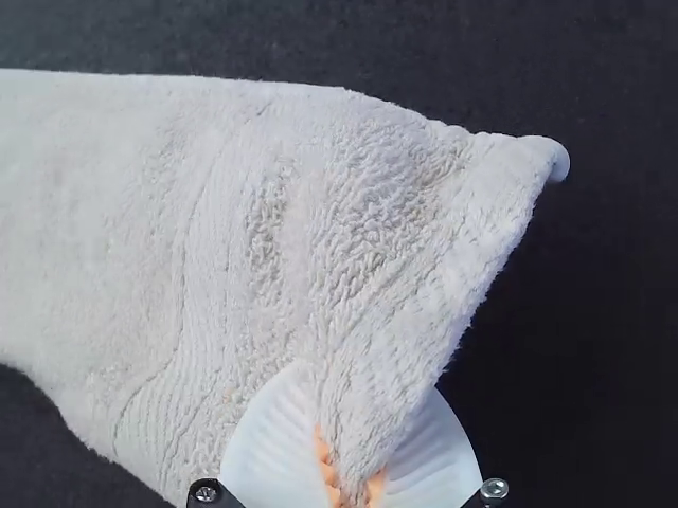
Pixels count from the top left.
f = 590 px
| lens-to-point (x=384, y=30) distance (millimetres) | 202 |
| real distance point (x=560, y=218) to point (x=384, y=30) (millimetres) | 96 |
| depth reading for point (x=434, y=56) (millimetres) | 193 |
